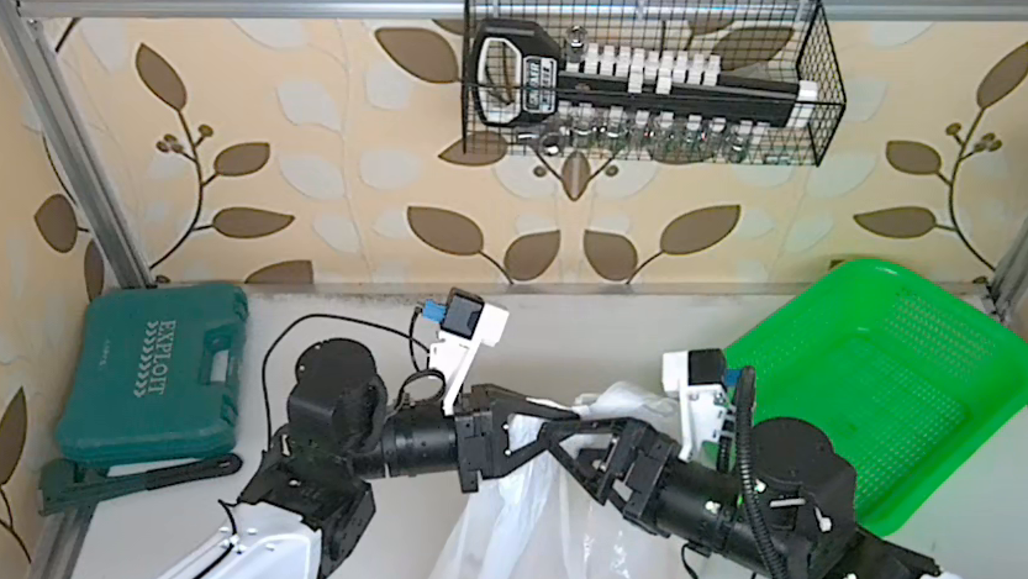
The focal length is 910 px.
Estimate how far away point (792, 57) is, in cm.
98.1
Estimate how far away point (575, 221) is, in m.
1.19
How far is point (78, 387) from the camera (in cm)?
108.1
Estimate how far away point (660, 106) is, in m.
0.86
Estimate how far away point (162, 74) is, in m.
1.03
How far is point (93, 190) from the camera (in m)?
1.13
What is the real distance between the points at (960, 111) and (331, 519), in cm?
88.3
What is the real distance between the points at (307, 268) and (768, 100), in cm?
67.6
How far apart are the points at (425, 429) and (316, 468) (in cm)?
8.6
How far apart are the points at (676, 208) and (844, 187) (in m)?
0.21
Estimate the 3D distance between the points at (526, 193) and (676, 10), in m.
0.30
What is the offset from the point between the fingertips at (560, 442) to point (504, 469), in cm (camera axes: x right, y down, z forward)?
-4.6, 1.9, -2.7
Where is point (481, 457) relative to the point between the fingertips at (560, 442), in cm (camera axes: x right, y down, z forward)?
-6.2, 0.7, -6.5
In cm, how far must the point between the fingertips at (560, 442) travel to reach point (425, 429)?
11.7
